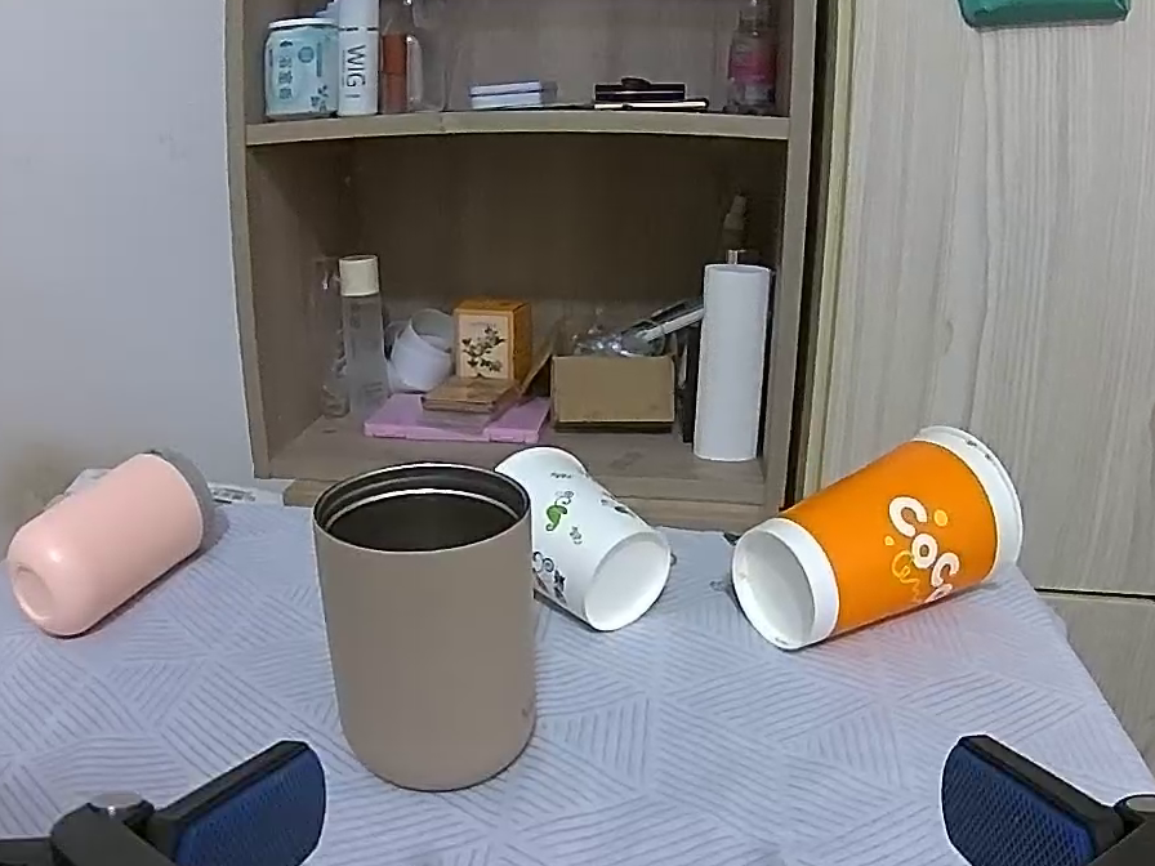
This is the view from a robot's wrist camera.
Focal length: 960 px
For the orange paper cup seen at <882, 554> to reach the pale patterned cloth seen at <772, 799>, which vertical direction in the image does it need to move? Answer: down
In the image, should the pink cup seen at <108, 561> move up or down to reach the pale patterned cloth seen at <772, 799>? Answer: down
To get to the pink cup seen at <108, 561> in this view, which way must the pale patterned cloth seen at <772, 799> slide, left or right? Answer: left
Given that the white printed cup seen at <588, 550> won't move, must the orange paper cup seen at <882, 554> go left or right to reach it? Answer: left
